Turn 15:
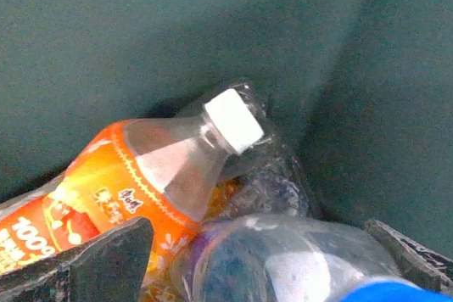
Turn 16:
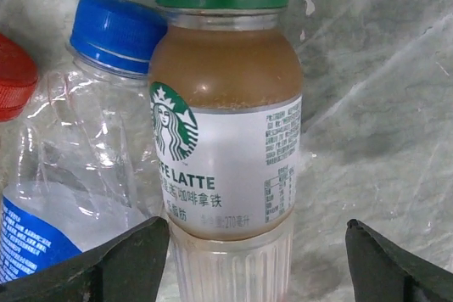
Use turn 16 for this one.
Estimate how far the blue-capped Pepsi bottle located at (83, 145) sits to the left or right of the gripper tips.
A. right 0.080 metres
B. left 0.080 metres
B

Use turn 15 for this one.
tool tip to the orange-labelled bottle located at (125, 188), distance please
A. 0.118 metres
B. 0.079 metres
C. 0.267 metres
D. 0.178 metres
B

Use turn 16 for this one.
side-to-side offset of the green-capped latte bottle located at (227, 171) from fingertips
Left 0.007 metres

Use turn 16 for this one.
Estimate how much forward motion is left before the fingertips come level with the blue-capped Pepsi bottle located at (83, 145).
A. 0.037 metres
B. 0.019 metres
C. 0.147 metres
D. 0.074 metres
A

